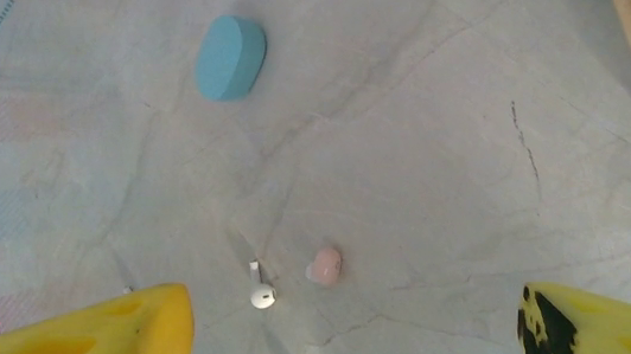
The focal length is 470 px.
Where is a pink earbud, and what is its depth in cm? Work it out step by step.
Location: (324, 264)
Endpoints: (314, 284), (338, 251)
Apparent span = sqrt((338 - 314)^2 + (284 - 251)^2) = 41 px
Physical span ≈ 2.5 cm
Distance from the camera = focal length * physical span / apparent span = 470 * 2.5 / 41 = 28.7 cm
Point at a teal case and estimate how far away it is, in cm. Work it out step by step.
Location: (230, 57)
Endpoints: (220, 99), (240, 18)
Apparent span = sqrt((240 - 220)^2 + (99 - 18)^2) = 83 px
Physical span ≈ 5.5 cm
Distance from the camera = focal length * physical span / apparent span = 470 * 5.5 / 83 = 31.1 cm
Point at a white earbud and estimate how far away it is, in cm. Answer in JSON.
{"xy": [260, 294], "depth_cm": 30.6}
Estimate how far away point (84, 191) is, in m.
0.493
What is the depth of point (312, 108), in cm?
28.8
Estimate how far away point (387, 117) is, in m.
0.254
